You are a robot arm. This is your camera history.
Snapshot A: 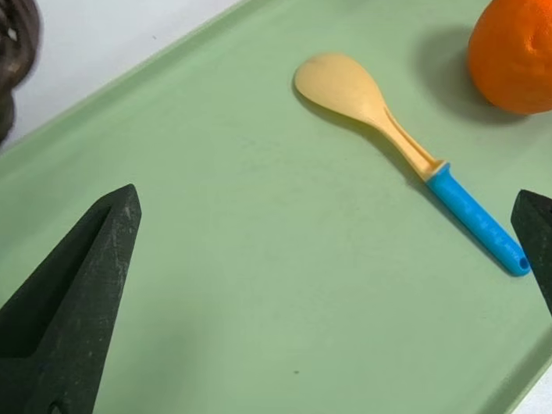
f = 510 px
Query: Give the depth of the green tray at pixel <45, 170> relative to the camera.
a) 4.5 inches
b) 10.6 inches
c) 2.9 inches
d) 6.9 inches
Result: b
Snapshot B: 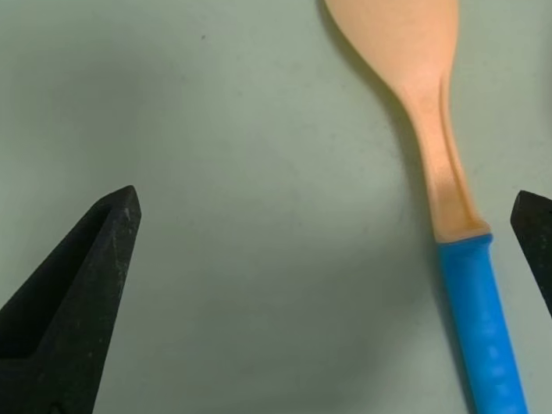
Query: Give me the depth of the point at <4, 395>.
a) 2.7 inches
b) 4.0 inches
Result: a
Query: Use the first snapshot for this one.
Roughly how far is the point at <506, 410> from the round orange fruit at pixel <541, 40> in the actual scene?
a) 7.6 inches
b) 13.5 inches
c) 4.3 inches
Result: a
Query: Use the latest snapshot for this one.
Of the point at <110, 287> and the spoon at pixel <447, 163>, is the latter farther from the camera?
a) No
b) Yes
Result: b
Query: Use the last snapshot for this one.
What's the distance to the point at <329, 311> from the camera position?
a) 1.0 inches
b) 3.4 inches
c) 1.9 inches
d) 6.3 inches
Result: d
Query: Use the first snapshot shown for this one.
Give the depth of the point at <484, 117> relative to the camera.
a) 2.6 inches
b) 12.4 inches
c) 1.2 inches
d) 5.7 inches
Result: b
